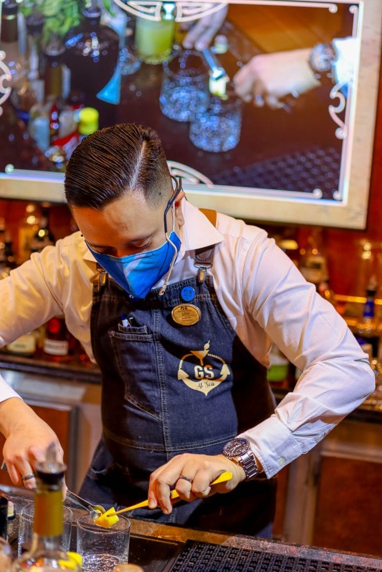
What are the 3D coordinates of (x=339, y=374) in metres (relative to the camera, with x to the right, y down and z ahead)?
(0.31, 0.19, 1.50)

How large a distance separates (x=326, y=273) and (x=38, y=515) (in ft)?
6.69

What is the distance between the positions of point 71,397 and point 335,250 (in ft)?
3.85

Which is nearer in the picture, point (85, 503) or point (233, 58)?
point (85, 503)

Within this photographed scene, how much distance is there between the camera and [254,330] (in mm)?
1731

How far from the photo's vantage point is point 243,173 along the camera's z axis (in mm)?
2654

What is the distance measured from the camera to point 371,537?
2451mm

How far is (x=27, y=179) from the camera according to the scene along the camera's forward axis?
2891mm

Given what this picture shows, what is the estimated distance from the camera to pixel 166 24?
2.64 metres

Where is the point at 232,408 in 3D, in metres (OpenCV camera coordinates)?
(0.10, 0.30, 1.76)

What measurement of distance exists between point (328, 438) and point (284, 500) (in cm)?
28

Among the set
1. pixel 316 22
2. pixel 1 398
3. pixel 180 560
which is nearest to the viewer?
pixel 180 560

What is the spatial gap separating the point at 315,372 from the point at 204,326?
12.9 inches

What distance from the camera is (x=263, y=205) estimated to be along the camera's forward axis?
2637 millimetres

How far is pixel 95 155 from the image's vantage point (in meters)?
1.43

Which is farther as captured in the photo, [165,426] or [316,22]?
[316,22]

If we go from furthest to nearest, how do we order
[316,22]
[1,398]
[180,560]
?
[316,22]
[1,398]
[180,560]

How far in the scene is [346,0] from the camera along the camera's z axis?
2463mm

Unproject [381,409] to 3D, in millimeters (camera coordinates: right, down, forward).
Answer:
(638, 415, 2375)

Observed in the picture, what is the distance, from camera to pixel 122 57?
8.89 ft

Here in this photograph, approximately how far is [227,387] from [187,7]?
1.54 m

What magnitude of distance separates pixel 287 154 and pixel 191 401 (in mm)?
1204

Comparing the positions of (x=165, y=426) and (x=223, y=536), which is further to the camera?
(x=165, y=426)
